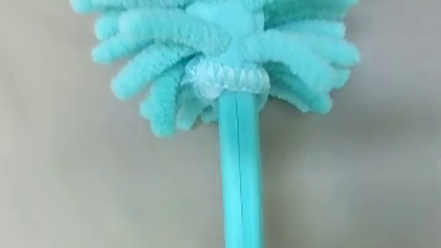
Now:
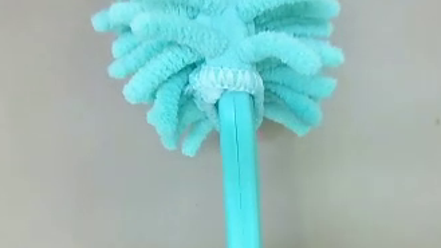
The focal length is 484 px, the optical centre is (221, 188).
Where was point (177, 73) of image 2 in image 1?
moved
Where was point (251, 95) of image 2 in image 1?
moved
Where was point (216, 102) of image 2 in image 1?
moved
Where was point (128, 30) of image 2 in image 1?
moved
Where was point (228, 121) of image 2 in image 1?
moved
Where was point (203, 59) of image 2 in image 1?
moved
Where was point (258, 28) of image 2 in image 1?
moved
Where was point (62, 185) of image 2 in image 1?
out of view
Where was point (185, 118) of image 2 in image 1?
moved
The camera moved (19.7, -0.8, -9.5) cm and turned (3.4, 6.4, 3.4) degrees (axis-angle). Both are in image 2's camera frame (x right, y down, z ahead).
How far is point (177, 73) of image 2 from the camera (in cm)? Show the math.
Same point in image 1: it moved, so can't triangulate
Depth ≈ 12.6 cm
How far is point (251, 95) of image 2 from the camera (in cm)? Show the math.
Same point in image 1: it moved, so can't triangulate
Depth ≈ 12.2 cm
